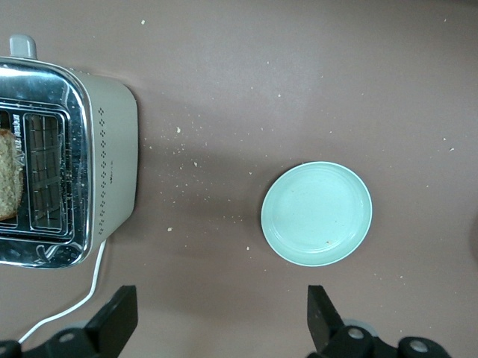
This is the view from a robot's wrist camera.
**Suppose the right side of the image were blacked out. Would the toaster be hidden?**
no

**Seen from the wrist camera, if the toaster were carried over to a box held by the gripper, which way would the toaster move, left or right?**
right

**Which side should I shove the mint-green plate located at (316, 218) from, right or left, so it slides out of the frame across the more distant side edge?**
right

